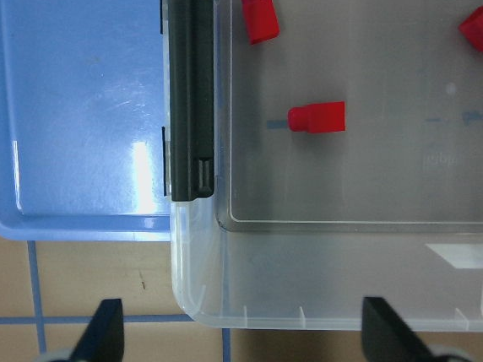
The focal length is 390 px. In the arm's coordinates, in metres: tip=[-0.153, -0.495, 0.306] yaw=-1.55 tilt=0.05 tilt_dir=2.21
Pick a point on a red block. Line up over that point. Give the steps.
Red block: pixel (258, 9)
Going straight down, the gripper lands at: (236, 175)
Offset right in the picture ≈ 0.024 m
Offset up in the picture ≈ 0.180 m
Picture right, in the arm's axes = (cos(yaw), sin(yaw)) = (cos(-1.55), sin(-1.55)) = (0.021, -1.000)
Picture up, in the arm's axes = (-sin(yaw), cos(yaw)) = (1.000, 0.021)
Move = offset right * picture right + offset up * picture up = 0.024 * (0.021, -1.000) + 0.180 * (1.000, 0.021) = (0.181, -0.020) m
New position = tip + move = (-0.153, -0.495) + (0.181, -0.020) = (0.028, -0.515) m
Distance to move = sqrt(0.181^2 + (-0.020)^2) = 0.182 m
Lined up before the move (within 0.02 m)? 0.182 >= 0.02, so no
